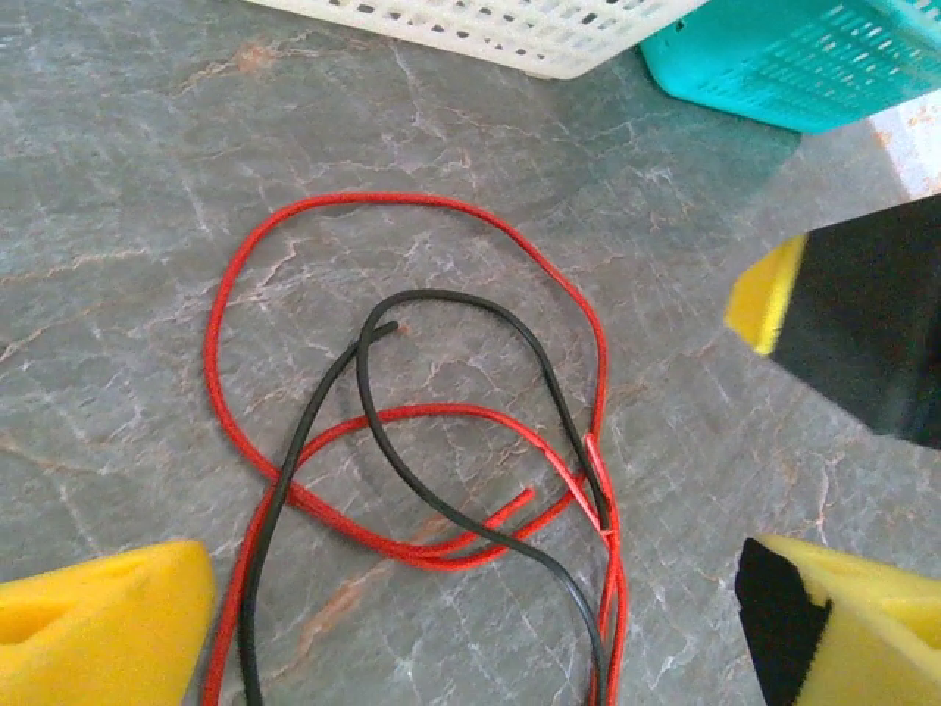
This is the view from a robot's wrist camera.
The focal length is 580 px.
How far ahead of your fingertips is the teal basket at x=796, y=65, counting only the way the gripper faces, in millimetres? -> 284 millimetres
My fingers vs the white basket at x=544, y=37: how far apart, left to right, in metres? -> right: 0.029 metres
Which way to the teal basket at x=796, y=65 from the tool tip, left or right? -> right
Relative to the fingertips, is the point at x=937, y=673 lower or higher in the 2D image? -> lower
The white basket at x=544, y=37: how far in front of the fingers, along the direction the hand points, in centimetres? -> 20.2 centimetres
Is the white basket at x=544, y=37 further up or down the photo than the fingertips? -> up
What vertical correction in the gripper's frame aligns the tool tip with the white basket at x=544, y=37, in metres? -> up: 0.086 metres
